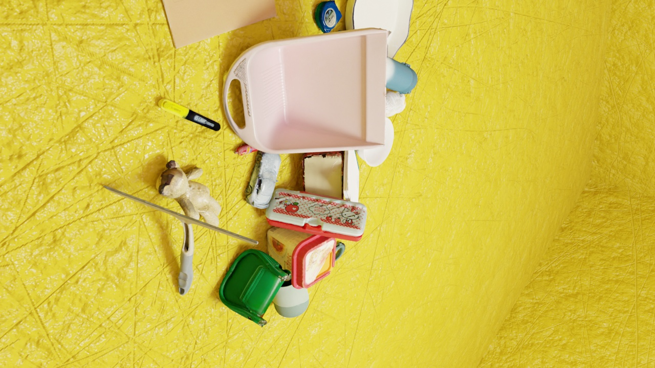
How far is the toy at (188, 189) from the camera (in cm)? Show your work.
Endpoints: (156, 183), (220, 206)
Physical size ≈ 11.7 cm
Size in pixels = sqrt((220 - 156)^2 + (206 - 183)^2) = 68 px
Focal length ≈ 470 px
Distance = focal length * physical size / size in pixels = 470 * 11.7 / 68 = 80.9 cm
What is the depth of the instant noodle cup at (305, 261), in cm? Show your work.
Endpoints: (267, 251), (335, 251)
Physical size ≈ 14.4 cm
Size in pixels = 335 - 267 = 68 px
Distance = focal length * physical size / size in pixels = 470 * 14.4 / 68 = 99.5 cm
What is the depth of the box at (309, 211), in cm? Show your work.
Endpoints: (267, 207), (365, 226)
Physical size ≈ 20.2 cm
Size in pixels = sqrt((365 - 267)^2 + (226 - 207)^2) = 100 px
Distance = focal length * physical size / size in pixels = 470 * 20.2 / 100 = 94.9 cm
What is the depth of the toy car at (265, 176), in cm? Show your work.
Endpoints: (271, 153), (254, 207)
Physical size ≈ 11.1 cm
Size in pixels = sqrt((271 - 254)^2 + (207 - 153)^2) = 57 px
Distance = focal length * physical size / size in pixels = 470 * 11.1 / 57 = 91.5 cm
